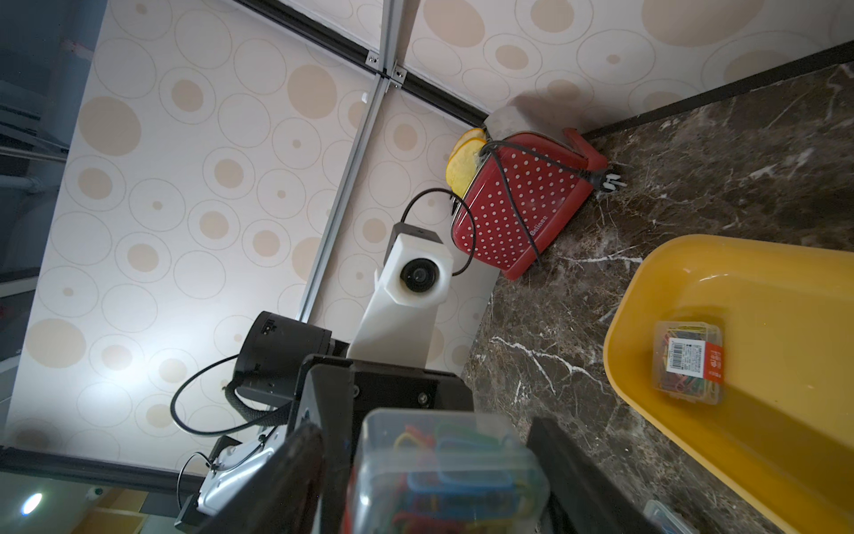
Q: How far to go forward till I'm level with the shallow yellow plastic tub at pixel [772, 440] in meters?
A: About 0.095 m
Q: sideways + vertical offset from gripper axis to the shallow yellow plastic tub at pixel [772, 440]
Use meters.
A: Right by 0.276 m / down by 0.136 m
